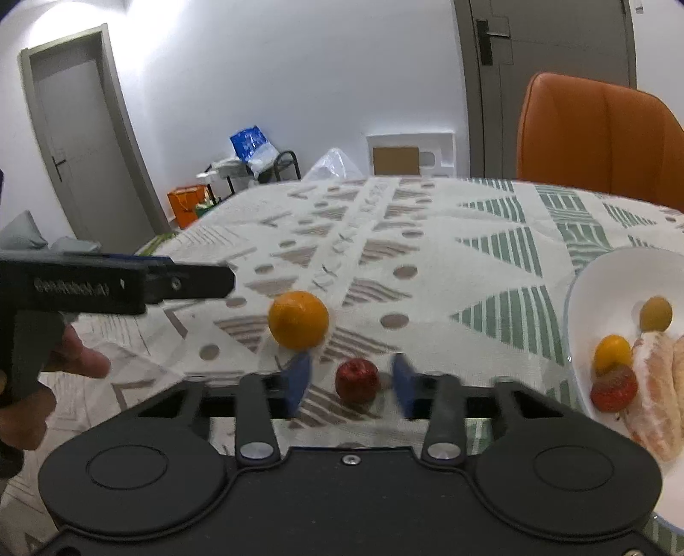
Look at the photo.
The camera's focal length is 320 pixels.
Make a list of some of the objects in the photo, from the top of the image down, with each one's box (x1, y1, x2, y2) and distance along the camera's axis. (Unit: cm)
blue plastic bag: [230, 126, 278, 176], 168.4 cm
white plastic bag: [248, 142, 279, 177], 170.1 cm
brown cardboard box: [373, 147, 420, 175], 155.9 cm
white plastic bag: [302, 148, 364, 181], 153.3 cm
orange fruit: [268, 291, 329, 350], 19.0 cm
orange fruit: [593, 334, 632, 375], 12.2 cm

